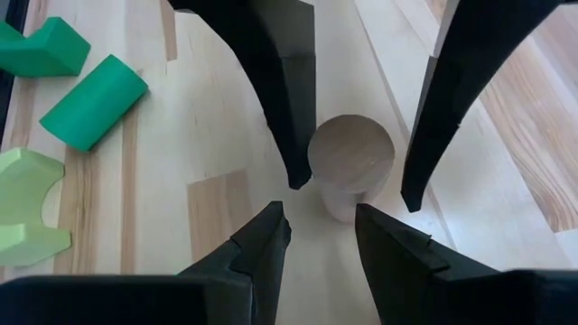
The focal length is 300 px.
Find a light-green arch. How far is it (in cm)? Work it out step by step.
Pixel: (27, 203)
Opposite edges: (35, 152), (35, 263)
Apparent size = 263 - 152 = 111 px
Physical size ~ 6.5 cm
Distance from the camera = focal length * physical size / apparent size = 300 * 6.5 / 111 = 17.6 cm
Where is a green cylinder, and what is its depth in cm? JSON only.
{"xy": [93, 101], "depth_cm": 18.1}
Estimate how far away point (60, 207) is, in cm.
18.6
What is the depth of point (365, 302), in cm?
13.8
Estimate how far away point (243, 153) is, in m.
0.177
